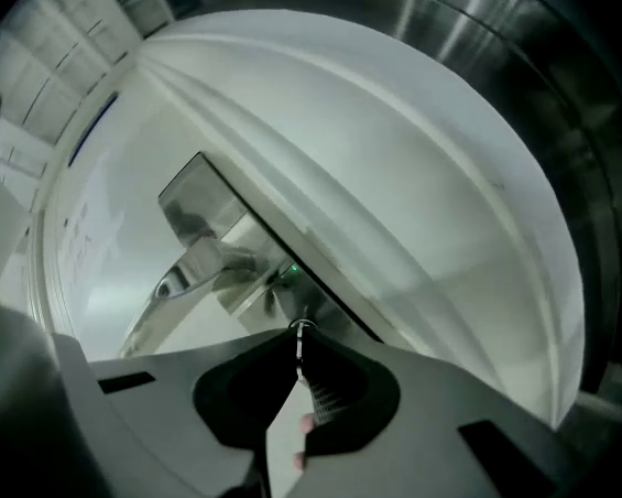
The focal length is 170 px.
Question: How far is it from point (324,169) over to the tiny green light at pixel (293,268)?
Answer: 7.3 cm

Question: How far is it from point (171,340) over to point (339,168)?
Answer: 22.6 cm

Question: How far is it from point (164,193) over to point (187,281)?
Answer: 14.3 cm

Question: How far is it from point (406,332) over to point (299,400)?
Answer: 11.4 cm

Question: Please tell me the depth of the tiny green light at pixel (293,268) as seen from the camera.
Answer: 12.1 cm

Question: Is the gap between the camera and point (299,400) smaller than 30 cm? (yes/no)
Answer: yes

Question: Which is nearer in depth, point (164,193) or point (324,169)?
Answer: point (324,169)

